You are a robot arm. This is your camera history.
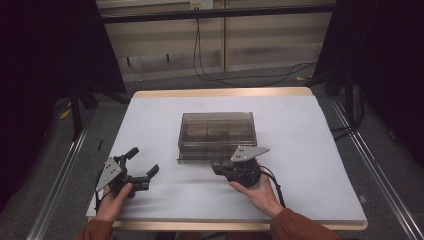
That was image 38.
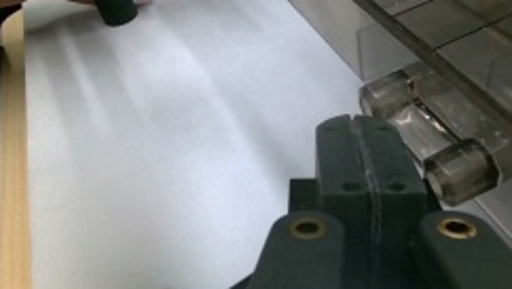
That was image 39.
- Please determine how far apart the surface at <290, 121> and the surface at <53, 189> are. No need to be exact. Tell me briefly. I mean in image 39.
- About 12 cm.
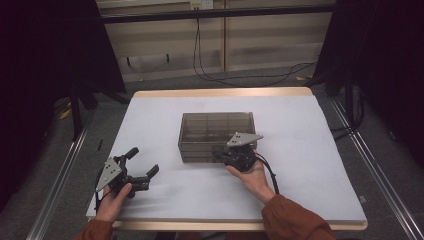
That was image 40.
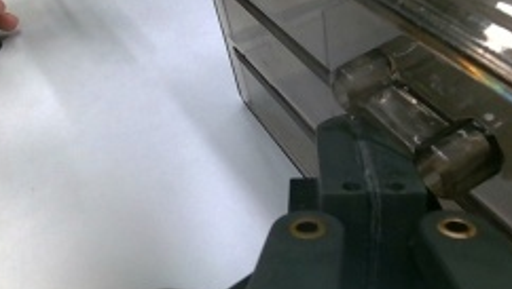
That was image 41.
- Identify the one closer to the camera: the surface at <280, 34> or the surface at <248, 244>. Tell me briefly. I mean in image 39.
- the surface at <248, 244>
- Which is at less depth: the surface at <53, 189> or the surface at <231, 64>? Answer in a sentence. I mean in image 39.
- The surface at <53, 189> is closest.
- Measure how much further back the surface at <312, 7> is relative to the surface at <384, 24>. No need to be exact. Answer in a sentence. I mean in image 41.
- It's 2 cm farther away.
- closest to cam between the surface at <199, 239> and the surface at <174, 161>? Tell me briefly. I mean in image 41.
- Closer: the surface at <199, 239>
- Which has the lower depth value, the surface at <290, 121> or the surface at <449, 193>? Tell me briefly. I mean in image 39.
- The surface at <449, 193>.
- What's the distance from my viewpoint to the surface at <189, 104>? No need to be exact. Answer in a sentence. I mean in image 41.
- The surface at <189, 104> sits about 23 cm away.
